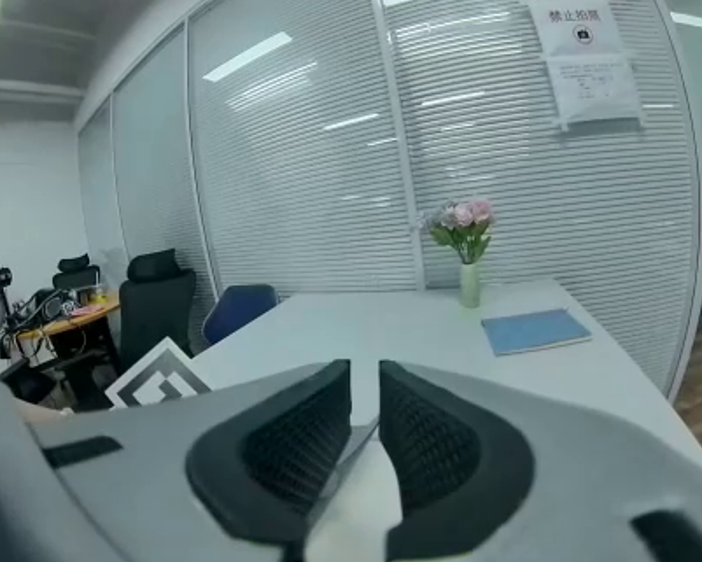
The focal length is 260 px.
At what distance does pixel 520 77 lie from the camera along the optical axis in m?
0.581

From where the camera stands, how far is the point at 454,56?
636 mm

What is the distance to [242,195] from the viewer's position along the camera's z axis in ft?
3.722

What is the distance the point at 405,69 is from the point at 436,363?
0.908 metres

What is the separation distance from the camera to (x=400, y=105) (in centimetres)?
75.8

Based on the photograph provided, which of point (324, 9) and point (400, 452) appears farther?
point (324, 9)

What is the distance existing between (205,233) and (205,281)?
10.87 inches

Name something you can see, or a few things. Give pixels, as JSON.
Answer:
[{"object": "white page", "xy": [351, 527]}, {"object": "slatted glass wall", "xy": [328, 125]}]

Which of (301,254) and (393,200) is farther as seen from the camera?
(301,254)

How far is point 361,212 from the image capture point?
37.11 inches

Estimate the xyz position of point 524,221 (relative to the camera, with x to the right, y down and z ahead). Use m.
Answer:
(0.557, -0.175, 0.732)

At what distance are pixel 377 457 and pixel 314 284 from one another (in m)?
0.847

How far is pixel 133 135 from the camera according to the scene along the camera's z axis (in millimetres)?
1388

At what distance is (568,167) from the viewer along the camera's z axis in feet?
2.036

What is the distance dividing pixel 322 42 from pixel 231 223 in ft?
2.978

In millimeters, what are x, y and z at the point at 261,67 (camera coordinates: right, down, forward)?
(-414, -920, 900)

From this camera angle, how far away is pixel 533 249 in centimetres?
74.7

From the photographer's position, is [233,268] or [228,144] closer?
[228,144]
